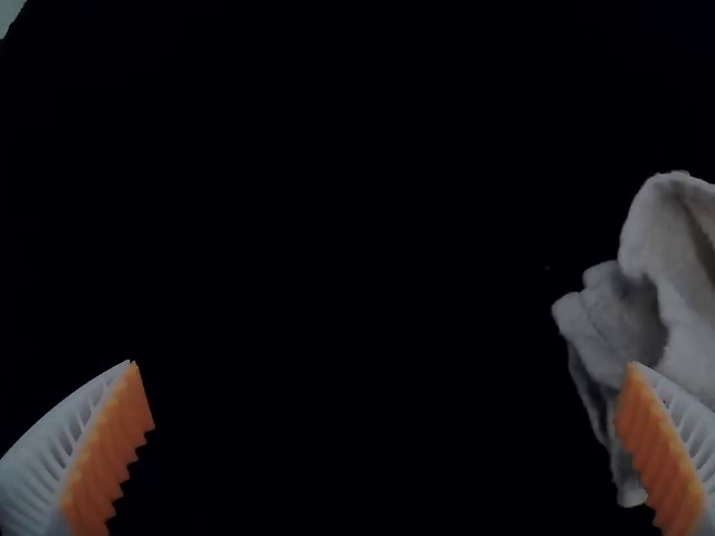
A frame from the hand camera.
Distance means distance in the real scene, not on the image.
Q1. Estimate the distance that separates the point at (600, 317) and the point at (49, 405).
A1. Approximately 0.208 meters.

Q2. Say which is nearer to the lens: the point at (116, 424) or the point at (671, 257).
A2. The point at (116, 424).

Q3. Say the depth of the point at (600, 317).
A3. Approximately 0.204 meters.

